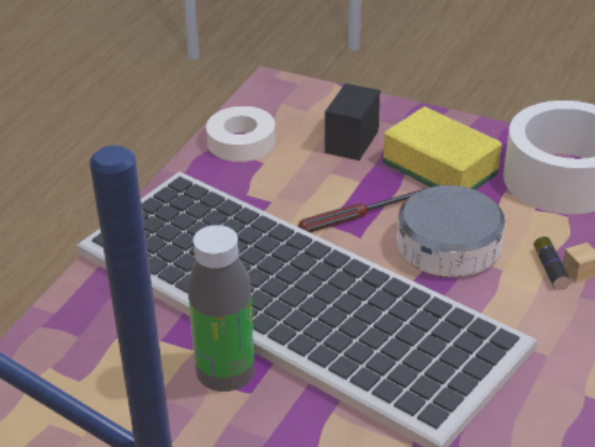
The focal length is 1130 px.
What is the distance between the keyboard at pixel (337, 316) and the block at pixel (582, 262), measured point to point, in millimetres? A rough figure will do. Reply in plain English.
199 mm or so.
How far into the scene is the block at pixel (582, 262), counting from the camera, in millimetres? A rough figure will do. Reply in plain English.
The depth is 911 mm.
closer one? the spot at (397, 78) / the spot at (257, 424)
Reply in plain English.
It looks like the spot at (257, 424) is nearer.
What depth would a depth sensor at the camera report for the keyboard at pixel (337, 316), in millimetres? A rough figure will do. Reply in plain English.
Roughly 870 mm.
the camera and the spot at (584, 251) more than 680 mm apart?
Yes.
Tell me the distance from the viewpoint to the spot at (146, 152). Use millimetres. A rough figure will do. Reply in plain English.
Looks like 2410 mm.
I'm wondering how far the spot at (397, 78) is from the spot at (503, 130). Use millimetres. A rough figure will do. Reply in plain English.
approx 1547 mm
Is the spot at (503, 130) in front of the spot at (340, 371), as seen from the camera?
No.
